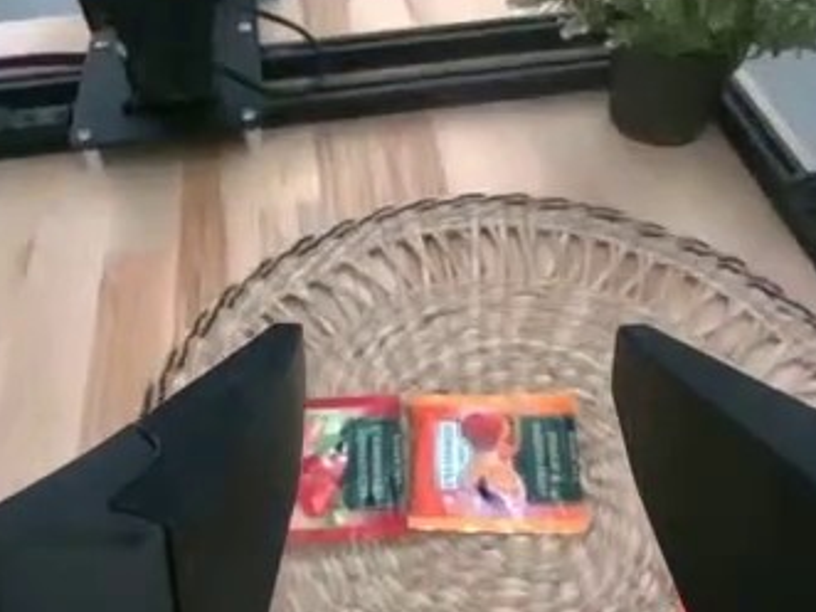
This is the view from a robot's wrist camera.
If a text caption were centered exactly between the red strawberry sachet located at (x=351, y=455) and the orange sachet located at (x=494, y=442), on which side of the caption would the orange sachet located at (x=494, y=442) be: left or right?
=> Right.
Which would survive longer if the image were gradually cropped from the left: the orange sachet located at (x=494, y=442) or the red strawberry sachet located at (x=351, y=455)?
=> The orange sachet.
